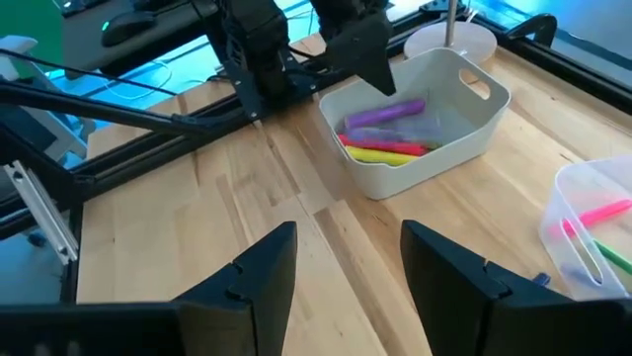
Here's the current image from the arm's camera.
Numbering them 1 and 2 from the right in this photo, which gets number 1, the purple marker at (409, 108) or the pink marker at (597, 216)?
the pink marker
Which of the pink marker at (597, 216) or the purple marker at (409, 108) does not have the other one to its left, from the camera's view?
the purple marker
